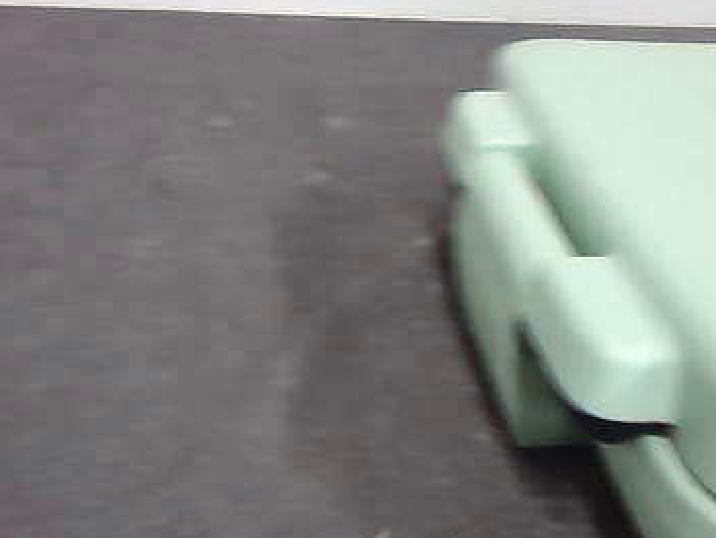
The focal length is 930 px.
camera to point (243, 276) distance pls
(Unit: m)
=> 0.390 m
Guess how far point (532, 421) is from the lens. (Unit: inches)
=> 11.6 in
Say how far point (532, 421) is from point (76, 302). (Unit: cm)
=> 18.3 cm
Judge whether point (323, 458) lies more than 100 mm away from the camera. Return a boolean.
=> true
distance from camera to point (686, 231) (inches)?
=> 10.1 in
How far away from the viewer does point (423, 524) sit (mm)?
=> 275 mm
